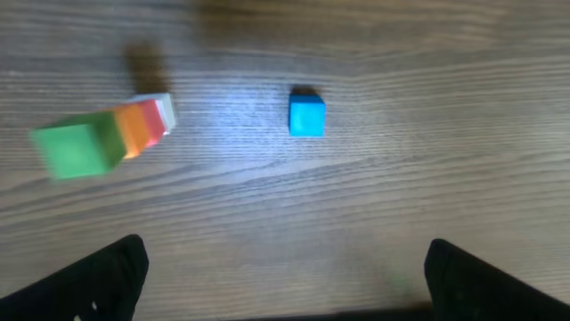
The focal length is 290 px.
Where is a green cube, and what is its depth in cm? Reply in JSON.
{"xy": [80, 145], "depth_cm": 13.5}
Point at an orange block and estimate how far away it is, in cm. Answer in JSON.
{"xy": [129, 116], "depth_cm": 16.6}
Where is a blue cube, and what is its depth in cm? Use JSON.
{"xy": [307, 106], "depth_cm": 21.3}
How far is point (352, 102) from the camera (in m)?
0.240
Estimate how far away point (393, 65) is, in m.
0.230
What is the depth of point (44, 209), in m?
0.265
